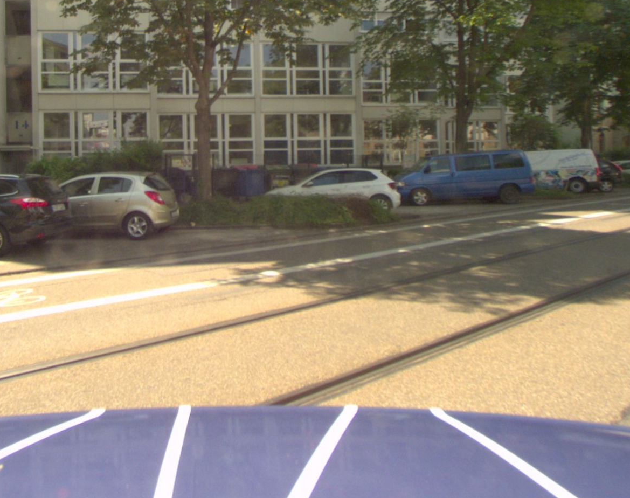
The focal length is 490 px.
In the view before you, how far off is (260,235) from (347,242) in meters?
1.99

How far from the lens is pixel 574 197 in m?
22.3

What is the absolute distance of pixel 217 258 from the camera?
8.91 metres

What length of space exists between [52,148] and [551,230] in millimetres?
21362

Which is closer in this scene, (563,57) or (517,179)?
(517,179)

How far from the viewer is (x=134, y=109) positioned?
826 inches

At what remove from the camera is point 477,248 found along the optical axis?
34.5 ft

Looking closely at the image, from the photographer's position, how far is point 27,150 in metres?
19.1

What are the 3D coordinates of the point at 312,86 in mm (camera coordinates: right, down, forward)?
(-233, -9947, 30256)

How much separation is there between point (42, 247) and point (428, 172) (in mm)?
13998

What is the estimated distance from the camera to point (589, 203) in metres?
21.9

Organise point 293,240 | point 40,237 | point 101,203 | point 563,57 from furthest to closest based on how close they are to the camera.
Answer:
point 563,57, point 293,240, point 101,203, point 40,237

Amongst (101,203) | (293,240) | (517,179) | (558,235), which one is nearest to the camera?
(101,203)

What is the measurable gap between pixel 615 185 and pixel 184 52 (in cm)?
2178

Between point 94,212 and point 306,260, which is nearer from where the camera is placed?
point 306,260

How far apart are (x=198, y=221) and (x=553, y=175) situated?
17.2 meters

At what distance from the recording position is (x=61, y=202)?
852 centimetres

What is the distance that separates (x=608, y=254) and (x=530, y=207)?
32.3 ft

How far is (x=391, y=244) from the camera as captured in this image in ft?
35.6

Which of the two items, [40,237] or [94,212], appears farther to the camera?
[94,212]

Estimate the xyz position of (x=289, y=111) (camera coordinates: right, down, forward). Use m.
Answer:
(-1.40, -7.07, 25.45)

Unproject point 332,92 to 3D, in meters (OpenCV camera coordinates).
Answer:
(0.87, -8.79, 28.01)

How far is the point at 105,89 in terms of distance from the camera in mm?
20694
